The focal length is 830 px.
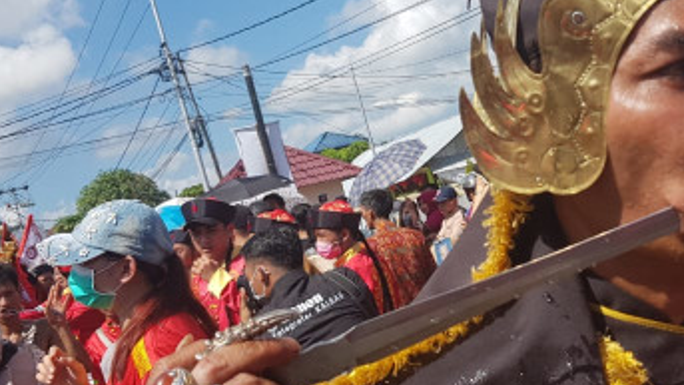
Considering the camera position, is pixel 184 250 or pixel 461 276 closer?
pixel 461 276

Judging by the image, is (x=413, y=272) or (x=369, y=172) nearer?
(x=413, y=272)

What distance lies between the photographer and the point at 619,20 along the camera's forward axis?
1390 mm

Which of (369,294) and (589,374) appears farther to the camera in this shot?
(369,294)

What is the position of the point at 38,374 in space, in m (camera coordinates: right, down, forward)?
(-1.25, 0.76, 3.56)

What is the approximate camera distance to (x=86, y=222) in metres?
3.94

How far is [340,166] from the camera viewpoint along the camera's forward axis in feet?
111

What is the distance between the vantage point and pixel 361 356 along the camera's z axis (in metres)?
1.22

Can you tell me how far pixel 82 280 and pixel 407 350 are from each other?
108 inches

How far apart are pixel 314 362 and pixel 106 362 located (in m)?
2.67

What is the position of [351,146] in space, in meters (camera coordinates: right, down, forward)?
(0.90, -3.78, 68.92)

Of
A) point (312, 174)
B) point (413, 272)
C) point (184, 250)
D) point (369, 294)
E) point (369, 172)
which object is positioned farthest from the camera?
point (312, 174)

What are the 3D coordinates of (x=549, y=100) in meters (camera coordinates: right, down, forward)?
(0.37, -0.16, 1.45)

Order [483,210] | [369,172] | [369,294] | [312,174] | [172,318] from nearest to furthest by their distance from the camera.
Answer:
[483,210] → [172,318] → [369,294] → [369,172] → [312,174]

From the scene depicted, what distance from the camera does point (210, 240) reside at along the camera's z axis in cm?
723

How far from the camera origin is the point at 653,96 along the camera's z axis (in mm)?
1370

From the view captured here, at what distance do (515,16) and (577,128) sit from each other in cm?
24

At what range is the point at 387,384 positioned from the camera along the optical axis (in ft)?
4.94

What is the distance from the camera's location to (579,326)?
1432mm

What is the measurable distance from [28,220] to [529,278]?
1232 centimetres

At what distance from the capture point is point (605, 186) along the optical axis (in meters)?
1.47

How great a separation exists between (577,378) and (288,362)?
0.51 m

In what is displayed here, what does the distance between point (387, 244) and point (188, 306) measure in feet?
8.02
